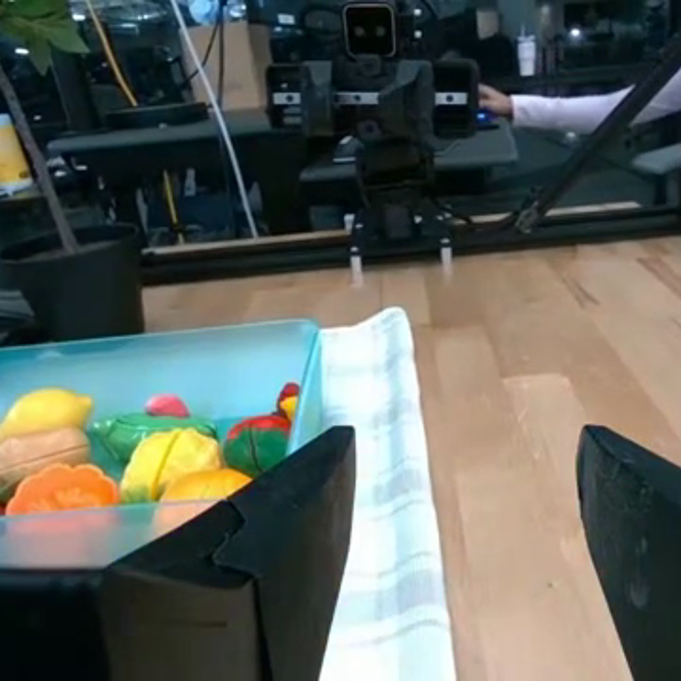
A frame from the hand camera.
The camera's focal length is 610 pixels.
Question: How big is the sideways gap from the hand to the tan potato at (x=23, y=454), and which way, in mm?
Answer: left by 242

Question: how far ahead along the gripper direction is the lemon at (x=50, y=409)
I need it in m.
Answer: 0.247

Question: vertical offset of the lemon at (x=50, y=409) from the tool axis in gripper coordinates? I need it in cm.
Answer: down by 11.1

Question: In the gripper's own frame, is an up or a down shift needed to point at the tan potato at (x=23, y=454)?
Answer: down

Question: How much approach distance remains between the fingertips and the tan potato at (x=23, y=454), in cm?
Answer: 21.9

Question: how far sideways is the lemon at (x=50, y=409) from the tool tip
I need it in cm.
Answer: left by 23.9

